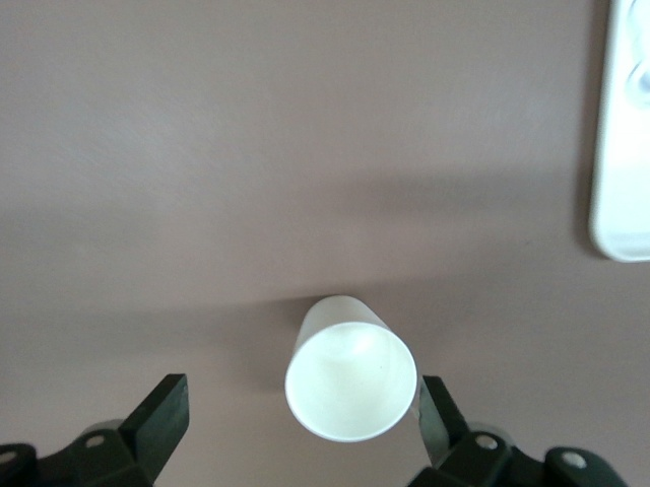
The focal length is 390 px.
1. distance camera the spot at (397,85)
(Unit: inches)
Looks like 11.0 inches.
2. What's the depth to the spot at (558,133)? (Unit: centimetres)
Around 29.3 centimetres.
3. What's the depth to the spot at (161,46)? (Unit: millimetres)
It's about 265 millimetres away.
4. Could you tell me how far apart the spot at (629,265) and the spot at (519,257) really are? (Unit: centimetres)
~9.4 centimetres
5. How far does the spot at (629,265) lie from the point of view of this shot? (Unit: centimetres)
31.7 centimetres from the camera.
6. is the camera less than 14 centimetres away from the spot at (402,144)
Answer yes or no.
no
